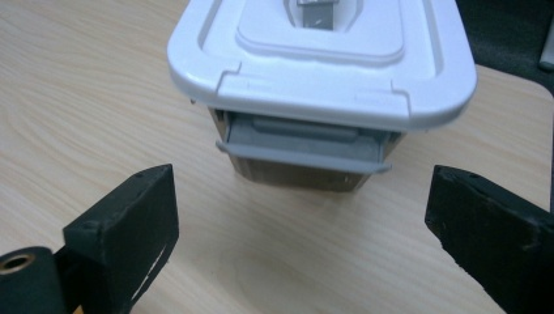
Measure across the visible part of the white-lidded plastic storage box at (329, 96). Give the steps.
Real span ≈ 13.9 cm
Edges: (188, 96), (472, 96)
Apparent span = 472 − 188 = 284 px
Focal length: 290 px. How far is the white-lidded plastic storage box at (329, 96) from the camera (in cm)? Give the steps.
Depth = focal length × real span ÷ apparent span = 290 × 13.9 ÷ 284 = 14.2 cm
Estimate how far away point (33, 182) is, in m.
0.262
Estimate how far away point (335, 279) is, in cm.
21.6
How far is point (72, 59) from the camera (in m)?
0.356
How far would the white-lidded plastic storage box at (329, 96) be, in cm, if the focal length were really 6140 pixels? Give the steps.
Depth = focal length × real span ÷ apparent span = 6140 × 13.9 ÷ 284 = 300.5 cm
